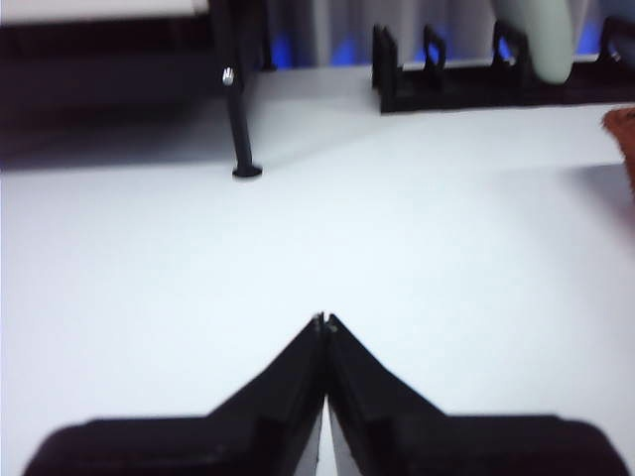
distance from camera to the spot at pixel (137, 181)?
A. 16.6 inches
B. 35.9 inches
A. 16.6 inches
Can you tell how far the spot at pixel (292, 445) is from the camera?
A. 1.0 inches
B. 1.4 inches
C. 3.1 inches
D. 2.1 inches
C. 3.1 inches
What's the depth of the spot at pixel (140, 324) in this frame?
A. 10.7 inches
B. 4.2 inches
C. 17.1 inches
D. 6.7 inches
A. 10.7 inches
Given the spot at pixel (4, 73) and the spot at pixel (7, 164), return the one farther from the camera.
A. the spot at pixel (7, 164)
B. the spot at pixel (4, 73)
A. the spot at pixel (7, 164)
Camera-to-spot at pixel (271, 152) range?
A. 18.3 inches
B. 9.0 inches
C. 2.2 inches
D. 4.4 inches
A. 18.3 inches
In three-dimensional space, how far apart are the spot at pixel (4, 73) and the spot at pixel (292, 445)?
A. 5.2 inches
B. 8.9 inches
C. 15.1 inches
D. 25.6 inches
C. 15.1 inches
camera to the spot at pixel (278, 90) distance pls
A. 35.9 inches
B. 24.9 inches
B. 24.9 inches
